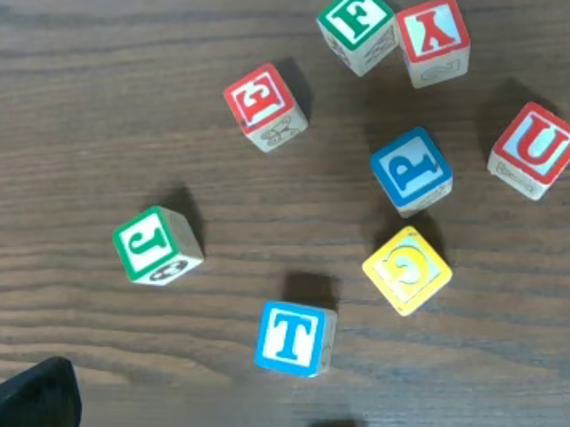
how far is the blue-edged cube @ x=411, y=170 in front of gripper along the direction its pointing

Approximately 15.3 cm.

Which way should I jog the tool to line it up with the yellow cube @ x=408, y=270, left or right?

Right.

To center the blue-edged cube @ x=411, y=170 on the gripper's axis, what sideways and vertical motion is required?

Right: 4.2 cm, down: 2.0 cm.

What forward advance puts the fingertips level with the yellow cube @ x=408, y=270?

Approximately 12.6 cm.

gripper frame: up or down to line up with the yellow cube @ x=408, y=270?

Down.

